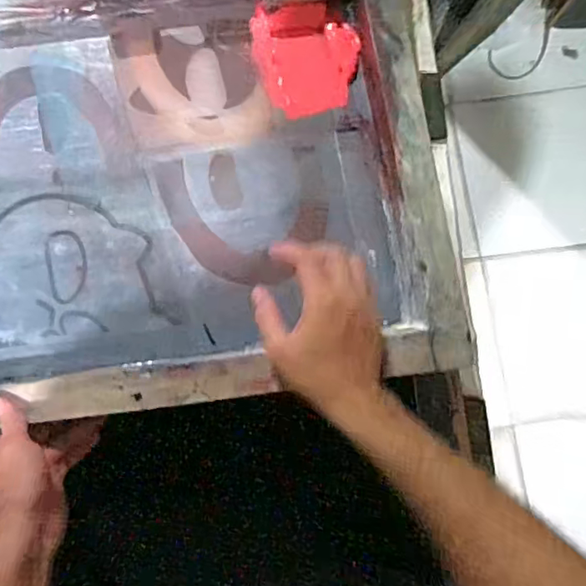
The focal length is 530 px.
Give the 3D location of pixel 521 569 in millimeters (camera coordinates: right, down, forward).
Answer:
(132, 163, 356)

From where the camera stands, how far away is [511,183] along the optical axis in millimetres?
1423

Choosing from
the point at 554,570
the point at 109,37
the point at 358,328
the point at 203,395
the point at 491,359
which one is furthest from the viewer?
the point at 491,359

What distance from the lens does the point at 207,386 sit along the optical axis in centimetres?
49.4

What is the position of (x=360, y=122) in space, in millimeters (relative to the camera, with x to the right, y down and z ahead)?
(68, -185, 580)

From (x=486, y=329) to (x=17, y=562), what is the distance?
1235 millimetres

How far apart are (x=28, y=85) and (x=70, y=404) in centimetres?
35.2

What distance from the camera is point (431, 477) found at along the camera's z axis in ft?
1.272

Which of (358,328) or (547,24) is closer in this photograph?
(358,328)

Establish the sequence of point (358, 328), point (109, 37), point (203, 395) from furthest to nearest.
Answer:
1. point (109, 37)
2. point (203, 395)
3. point (358, 328)

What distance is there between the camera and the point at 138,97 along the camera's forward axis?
55.6 cm

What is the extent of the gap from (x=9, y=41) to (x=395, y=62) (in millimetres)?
421

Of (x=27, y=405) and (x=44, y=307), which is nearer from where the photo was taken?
(x=27, y=405)

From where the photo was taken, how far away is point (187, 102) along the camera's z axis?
1.852 ft

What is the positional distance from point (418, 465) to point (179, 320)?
10.12 inches

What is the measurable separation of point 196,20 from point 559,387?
123.8 centimetres

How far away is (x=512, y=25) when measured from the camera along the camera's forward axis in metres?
1.499

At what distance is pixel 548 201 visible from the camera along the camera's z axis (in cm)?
142.0

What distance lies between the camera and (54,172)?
0.536m

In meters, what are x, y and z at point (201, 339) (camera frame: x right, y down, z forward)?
(-0.094, 0.045, 0.529)

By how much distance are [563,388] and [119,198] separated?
1.244 metres

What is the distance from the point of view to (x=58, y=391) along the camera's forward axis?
47.3 centimetres

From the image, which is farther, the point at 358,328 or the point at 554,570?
the point at 358,328
